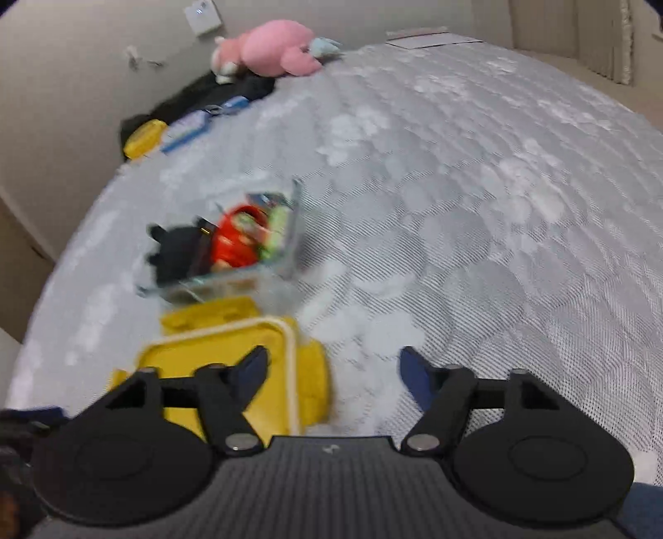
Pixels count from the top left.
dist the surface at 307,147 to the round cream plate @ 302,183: No round cream plate visible.
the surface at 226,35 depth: 37.4 in.
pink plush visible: Yes.
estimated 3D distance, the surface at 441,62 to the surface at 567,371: 31.9 in.
